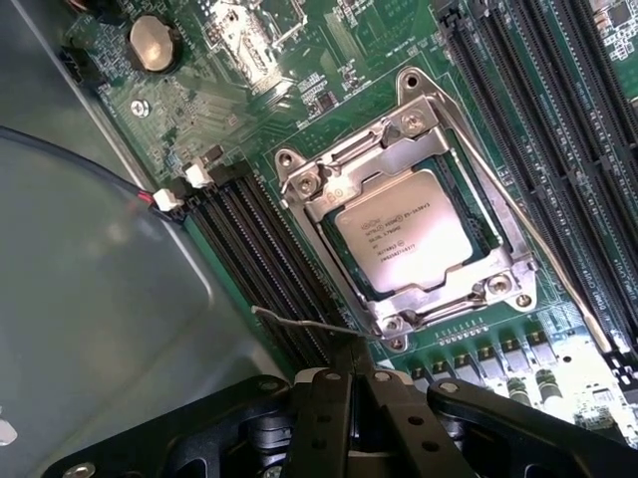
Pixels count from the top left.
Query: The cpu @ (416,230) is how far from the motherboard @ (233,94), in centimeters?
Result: 9.1cm
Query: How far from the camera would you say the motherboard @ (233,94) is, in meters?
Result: 0.158m
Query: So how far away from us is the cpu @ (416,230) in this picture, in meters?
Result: 0.149m
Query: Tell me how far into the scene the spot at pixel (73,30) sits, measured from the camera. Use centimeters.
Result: 16.8cm
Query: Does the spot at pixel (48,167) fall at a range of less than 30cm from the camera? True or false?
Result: true
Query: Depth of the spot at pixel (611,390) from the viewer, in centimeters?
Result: 16.0cm
